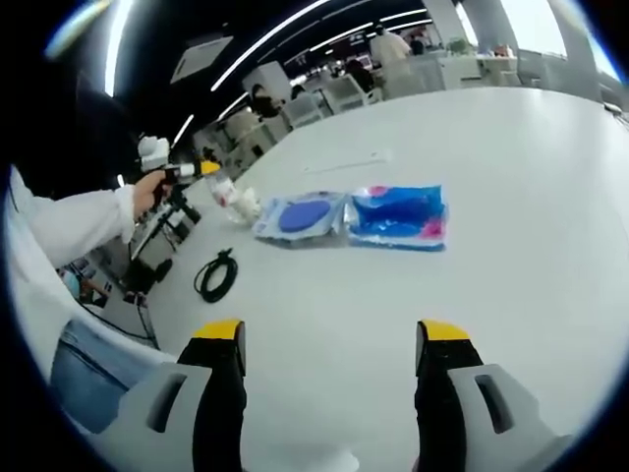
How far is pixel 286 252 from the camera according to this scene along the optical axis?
0.333 m

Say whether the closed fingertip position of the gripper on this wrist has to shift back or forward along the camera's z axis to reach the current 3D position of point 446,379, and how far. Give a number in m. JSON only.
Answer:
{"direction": "back", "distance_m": 0.078}

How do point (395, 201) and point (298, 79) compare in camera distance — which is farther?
point (298, 79)

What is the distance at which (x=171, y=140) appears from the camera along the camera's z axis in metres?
3.788

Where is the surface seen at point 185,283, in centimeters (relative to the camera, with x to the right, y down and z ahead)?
(-36.5, 13.9, 43.9)

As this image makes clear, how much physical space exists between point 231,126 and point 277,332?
5.497m

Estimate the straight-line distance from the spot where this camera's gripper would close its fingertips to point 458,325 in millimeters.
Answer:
111

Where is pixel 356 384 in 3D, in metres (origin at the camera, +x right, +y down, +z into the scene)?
(0.027, 0.138, 0.147)

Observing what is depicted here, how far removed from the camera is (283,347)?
209 mm

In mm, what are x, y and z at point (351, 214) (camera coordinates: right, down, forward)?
(35, -21, 284)

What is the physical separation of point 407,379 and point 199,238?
2.299ft

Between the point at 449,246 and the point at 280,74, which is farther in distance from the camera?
the point at 280,74

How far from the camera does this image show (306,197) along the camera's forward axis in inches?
16.25

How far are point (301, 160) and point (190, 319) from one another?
1.791 feet

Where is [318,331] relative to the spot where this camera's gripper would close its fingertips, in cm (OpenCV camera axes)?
(-1.9, 5.4, 7.9)

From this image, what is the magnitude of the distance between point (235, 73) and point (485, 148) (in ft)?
18.835

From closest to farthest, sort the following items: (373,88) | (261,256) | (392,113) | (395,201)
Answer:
(395,201)
(261,256)
(392,113)
(373,88)

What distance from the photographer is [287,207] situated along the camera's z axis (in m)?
0.412

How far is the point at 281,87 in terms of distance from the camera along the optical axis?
4.329 meters

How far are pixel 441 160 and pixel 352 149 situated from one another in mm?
259

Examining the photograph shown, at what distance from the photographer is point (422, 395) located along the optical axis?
61 mm

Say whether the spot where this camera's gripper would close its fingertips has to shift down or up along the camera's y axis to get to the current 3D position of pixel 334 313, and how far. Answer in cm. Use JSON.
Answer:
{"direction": "down", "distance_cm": 3.5}

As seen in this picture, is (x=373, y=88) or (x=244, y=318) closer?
(x=244, y=318)

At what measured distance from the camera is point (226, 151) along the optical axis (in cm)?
459.3

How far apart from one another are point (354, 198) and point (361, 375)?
0.224m

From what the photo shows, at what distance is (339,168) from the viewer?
18.22 inches

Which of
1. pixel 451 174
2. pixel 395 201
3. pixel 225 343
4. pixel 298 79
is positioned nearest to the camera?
pixel 225 343
